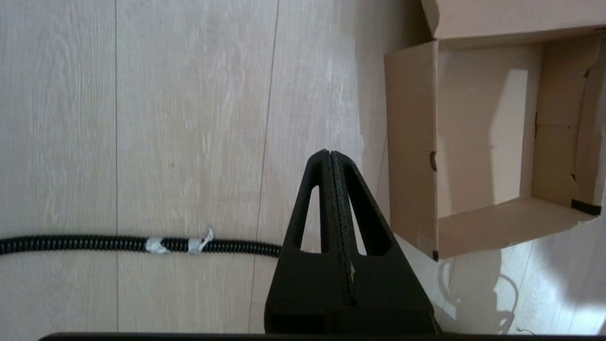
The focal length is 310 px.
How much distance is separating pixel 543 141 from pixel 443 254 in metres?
0.337

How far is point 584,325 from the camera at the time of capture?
30.69 inches

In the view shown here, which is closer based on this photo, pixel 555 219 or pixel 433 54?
pixel 433 54

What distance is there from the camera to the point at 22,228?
0.416m

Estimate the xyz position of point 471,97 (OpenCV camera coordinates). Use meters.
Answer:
(0.296, -0.136, 0.538)

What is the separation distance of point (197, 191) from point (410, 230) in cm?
34.5

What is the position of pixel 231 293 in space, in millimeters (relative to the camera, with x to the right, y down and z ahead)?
(-122, 201, 516)

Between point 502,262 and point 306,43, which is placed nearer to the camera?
point 306,43

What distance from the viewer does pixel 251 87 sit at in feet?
1.484

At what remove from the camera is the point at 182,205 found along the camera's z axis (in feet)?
1.526

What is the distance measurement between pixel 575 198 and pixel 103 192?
777 mm

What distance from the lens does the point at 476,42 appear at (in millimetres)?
440

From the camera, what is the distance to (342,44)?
18.54 inches

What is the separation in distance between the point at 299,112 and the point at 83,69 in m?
0.294

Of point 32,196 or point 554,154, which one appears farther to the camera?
point 554,154

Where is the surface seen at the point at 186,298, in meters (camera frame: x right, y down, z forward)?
(-0.191, 0.202, 0.498)

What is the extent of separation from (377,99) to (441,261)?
0.355 m

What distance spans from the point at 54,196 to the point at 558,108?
818 millimetres

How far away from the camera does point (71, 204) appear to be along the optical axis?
0.425 meters

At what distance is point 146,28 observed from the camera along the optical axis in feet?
1.317

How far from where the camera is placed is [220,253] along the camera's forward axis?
496mm
